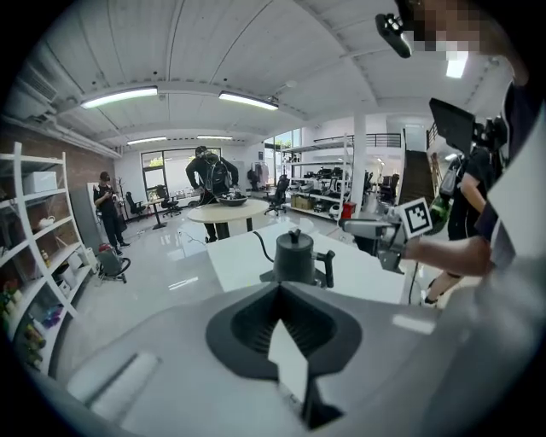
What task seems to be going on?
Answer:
Handling a kettle with a gripper
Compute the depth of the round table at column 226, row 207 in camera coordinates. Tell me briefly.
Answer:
1.49 m or so.
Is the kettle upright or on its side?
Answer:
The kettle is upright.
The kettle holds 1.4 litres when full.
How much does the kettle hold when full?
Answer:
The kettle holds 1.4 litres when full.
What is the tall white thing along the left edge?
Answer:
A shelving unit
